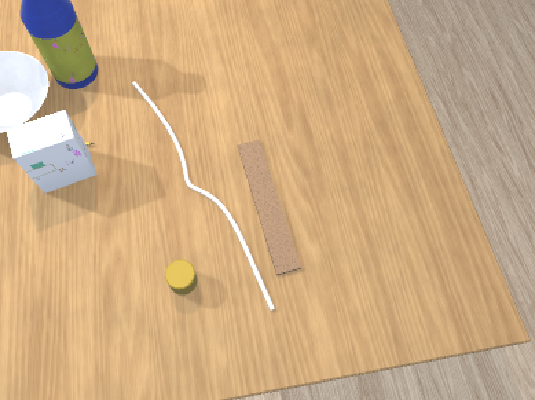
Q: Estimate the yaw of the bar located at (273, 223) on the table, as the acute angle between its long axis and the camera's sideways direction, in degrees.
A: 74
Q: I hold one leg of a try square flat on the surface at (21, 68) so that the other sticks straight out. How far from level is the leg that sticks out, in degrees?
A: 41
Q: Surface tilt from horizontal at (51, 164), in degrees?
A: 90
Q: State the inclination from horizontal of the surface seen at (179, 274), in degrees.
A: 0
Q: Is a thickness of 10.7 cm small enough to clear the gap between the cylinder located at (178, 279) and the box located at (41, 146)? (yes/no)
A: yes
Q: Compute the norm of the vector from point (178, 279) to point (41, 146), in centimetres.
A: 21.8
